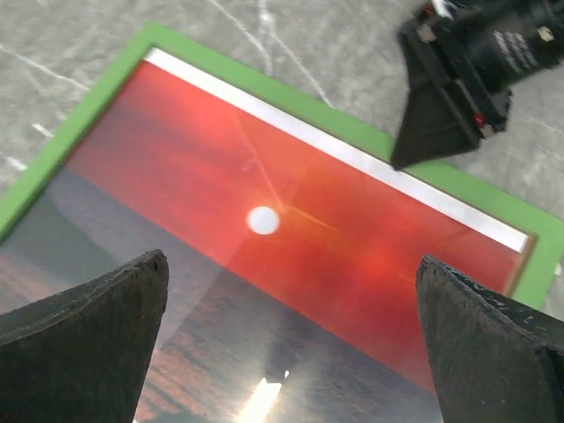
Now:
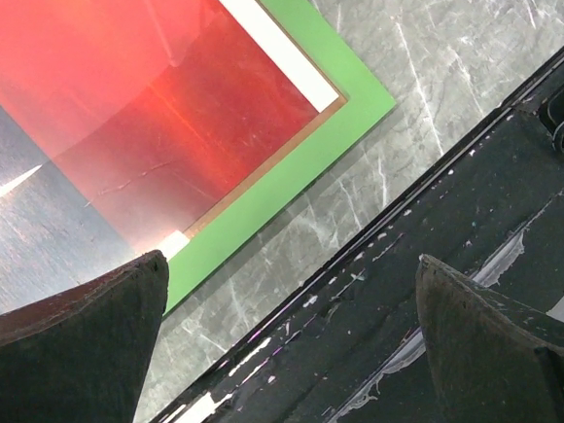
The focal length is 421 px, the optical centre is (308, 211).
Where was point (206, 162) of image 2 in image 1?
hidden
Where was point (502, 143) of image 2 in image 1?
out of view
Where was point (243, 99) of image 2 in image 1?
hidden
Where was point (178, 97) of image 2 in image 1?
hidden
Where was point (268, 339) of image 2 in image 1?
out of view
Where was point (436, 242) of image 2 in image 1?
out of view
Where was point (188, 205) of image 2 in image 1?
hidden
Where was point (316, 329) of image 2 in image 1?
out of view
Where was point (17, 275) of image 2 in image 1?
out of view
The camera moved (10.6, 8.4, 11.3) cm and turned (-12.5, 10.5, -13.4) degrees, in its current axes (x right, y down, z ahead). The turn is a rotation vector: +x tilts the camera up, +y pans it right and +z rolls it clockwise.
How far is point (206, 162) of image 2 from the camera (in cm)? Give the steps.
In image 1: hidden, so can't triangulate
Depth: about 24.3 cm
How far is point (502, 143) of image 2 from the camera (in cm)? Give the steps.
In image 1: out of view, so can't triangulate
Depth: about 28.2 cm
